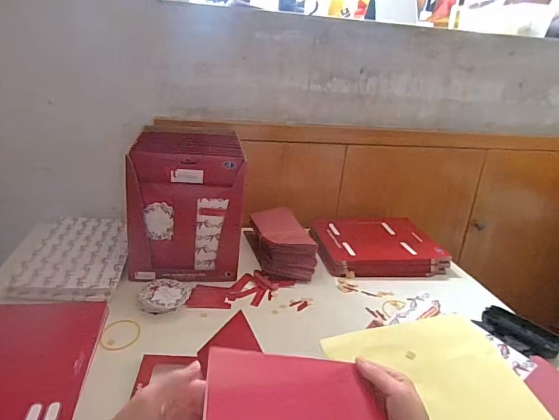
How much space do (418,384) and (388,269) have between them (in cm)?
32.5

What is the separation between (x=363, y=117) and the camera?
3.259 ft

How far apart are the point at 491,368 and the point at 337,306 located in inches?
9.75

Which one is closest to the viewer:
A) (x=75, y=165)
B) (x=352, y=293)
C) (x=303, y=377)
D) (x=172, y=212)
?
(x=303, y=377)

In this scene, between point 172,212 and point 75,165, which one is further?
point 75,165

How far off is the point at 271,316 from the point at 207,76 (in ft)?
1.740

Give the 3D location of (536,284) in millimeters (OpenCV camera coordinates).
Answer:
(887, 255, 1443)

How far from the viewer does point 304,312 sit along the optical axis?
688 millimetres

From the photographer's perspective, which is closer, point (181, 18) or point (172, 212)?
point (172, 212)

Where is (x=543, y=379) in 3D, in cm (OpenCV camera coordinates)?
(37.2, 23.9, 60.1)

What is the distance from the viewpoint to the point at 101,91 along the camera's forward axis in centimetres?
83.1

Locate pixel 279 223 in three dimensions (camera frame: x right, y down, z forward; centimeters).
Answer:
(-0.3, 2.8, 86.0)

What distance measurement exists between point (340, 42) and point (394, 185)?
0.393 meters

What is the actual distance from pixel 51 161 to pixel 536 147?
1262 millimetres

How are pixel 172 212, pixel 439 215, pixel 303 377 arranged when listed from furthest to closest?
pixel 439 215, pixel 172 212, pixel 303 377

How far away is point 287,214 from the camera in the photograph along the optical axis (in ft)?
2.898

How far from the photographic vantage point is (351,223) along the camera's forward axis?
973 millimetres

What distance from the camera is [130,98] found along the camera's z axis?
846mm

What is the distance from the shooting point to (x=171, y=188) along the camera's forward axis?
661 mm

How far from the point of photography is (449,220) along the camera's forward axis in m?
1.137

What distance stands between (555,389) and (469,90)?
2.371 ft

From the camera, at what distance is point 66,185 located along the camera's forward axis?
865 millimetres

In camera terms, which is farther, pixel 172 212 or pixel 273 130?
pixel 273 130
